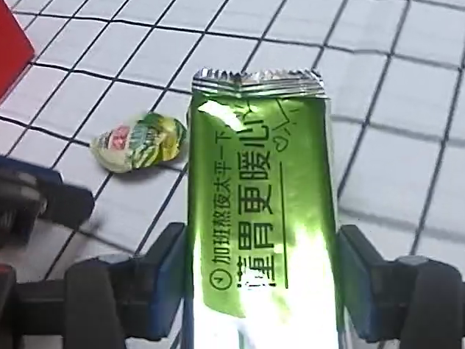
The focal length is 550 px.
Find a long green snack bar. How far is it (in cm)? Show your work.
Position in the image: (261, 227)
Edge pixels: (188, 229), (335, 229)
Apparent size = 335 - 188 = 147 px
Real size ≈ 3.7 cm
Depth = focal length × real size / apparent size = 550 × 3.7 / 147 = 13.8 cm
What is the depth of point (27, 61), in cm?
34.8
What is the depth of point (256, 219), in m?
0.137
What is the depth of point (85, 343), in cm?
6.9
